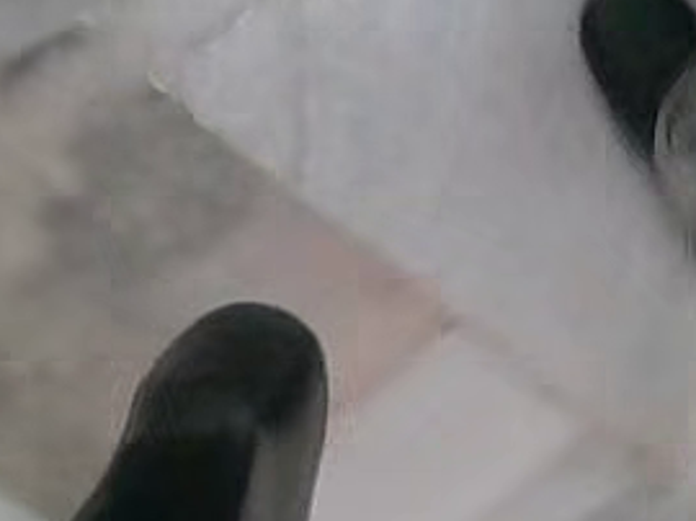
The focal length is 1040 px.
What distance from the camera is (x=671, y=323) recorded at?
0.586 meters

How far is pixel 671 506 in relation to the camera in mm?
614

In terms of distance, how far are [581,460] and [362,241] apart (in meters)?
0.188

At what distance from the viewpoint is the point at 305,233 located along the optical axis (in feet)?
1.982

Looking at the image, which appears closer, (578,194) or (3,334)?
(578,194)

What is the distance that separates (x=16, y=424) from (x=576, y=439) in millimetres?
350

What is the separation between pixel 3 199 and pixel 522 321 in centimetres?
31.1

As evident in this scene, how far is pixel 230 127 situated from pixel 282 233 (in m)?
0.066

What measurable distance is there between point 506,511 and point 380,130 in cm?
24.7

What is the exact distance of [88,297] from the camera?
634 mm

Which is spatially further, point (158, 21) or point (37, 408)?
point (37, 408)

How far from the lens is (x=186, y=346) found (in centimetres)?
9.4

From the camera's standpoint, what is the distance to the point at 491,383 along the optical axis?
612 millimetres

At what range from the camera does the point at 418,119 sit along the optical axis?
0.580 meters

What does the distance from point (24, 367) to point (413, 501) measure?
254 millimetres

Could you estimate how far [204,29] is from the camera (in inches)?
23.01

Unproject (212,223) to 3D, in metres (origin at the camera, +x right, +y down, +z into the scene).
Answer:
(-0.076, -0.021, 0.610)

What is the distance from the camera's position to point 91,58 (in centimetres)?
59.8

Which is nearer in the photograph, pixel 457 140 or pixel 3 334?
pixel 457 140

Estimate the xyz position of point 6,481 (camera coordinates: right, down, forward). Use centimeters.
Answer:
(-21.9, 14.3, 68.3)

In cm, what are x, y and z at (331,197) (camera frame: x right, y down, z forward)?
(-0.8, -3.5, 59.7)
